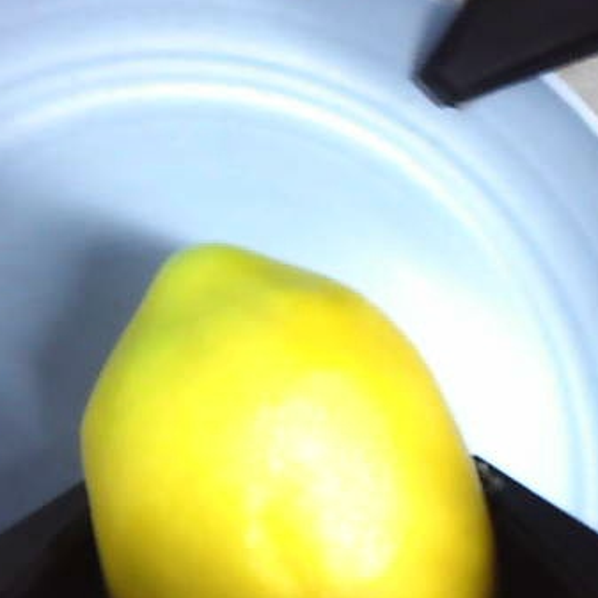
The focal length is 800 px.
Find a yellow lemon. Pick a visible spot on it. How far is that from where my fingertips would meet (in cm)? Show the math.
Where the fingertips would meet: pixel (296, 485), depth ≈ 13.3 cm
Yellow lemon: pixel (293, 535), depth ≈ 9.2 cm
Ahead = object depth - fingertip depth = 9.2 - 13.3 = -4.1 cm
Right of the fingertips ≈ 0.0 cm
Down from the fingertips ≈ -0.3 cm
Distance = √(ahead² + right² + down²) = √((-4.1)² + 0.0² + (-0.3)²) = 4.1 cm
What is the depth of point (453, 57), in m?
0.146
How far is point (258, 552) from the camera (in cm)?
9.1
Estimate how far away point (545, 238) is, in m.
0.186
